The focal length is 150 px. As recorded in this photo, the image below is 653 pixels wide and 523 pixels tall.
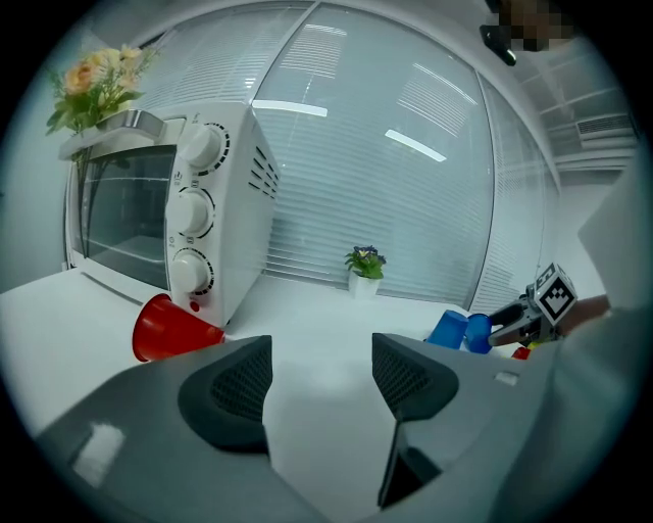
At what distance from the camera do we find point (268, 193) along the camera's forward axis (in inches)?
10.36

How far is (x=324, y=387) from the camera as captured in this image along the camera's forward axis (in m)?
0.138

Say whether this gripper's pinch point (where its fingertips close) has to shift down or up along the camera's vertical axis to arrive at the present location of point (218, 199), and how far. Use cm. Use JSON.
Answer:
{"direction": "up", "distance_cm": 10.7}

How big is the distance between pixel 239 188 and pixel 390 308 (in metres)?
0.414

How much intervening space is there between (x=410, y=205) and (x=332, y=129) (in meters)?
0.365

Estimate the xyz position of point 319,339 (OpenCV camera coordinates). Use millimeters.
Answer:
(-12, 124, 218)

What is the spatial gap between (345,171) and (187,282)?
1.554 ft

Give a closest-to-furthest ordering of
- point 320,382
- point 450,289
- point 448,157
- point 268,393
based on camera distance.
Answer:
1. point 268,393
2. point 320,382
3. point 448,157
4. point 450,289

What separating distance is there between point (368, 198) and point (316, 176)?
0.578 ft

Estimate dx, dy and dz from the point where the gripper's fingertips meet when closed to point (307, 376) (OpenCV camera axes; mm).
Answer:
(-31, 81, 38)

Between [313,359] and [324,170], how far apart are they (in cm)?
47.1

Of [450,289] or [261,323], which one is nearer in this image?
[261,323]

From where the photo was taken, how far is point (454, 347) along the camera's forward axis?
19.4 cm

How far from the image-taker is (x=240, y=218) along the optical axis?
16.1 cm

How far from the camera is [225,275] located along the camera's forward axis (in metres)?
0.152

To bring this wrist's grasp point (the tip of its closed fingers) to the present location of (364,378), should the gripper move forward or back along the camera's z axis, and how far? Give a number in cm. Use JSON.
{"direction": "forward", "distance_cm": 4.8}

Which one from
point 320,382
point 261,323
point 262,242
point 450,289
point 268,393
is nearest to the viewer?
point 268,393

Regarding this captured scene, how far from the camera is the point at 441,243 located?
520 mm

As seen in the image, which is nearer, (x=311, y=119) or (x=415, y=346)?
(x=415, y=346)

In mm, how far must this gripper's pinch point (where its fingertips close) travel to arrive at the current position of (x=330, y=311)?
212

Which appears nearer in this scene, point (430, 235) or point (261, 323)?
point (261, 323)

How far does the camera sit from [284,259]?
0.465 meters

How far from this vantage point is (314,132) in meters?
0.400

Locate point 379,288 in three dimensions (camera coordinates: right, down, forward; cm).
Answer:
(18.0, 10.7, 52.0)

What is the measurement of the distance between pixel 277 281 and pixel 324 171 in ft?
1.159

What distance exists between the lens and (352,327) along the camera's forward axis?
10.56 inches

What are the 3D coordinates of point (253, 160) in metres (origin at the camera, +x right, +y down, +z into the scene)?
(-0.088, -0.115, 0.153)
